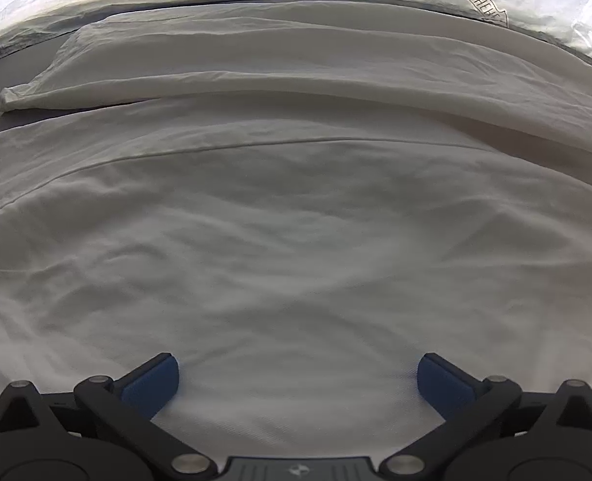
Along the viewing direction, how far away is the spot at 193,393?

I'd say 13.5 cm.

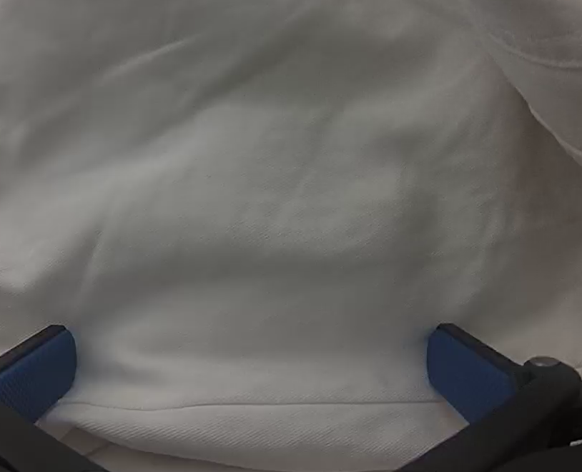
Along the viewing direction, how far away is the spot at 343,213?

I'd say 13.1 cm.

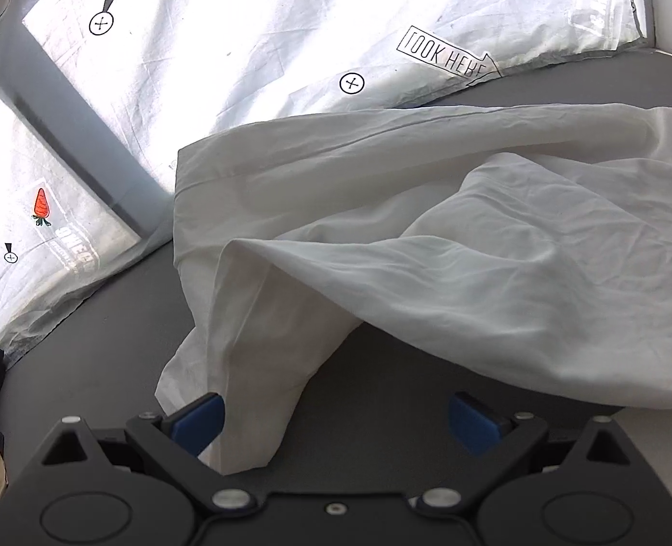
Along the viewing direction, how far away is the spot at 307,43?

I'd say 32.5 cm.

